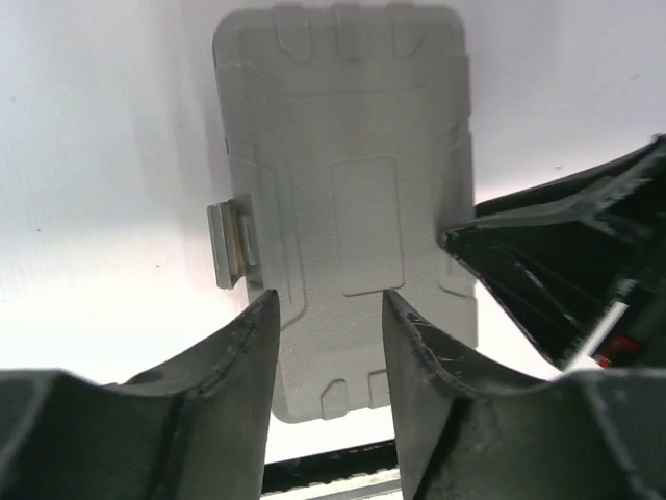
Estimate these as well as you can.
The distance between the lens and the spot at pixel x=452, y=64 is 19.1 cm.
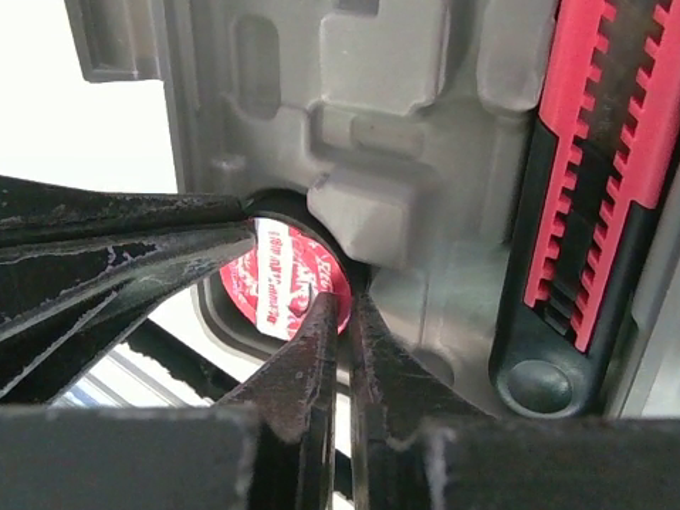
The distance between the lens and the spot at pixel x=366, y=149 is 13.9 cm.
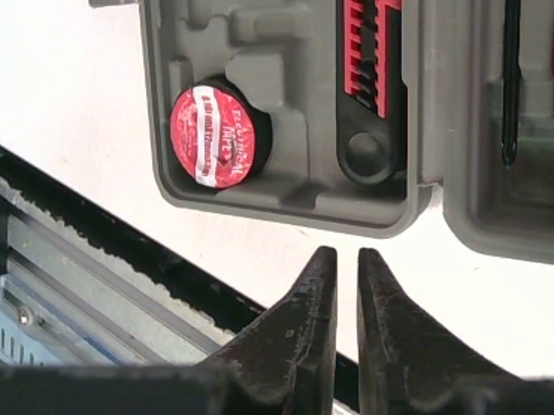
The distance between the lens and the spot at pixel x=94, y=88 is 30.3 cm.
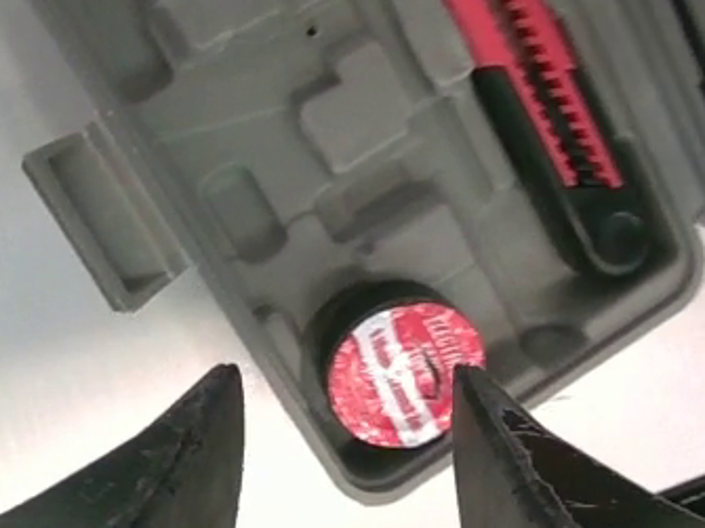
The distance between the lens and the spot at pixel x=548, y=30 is 21.6 cm.
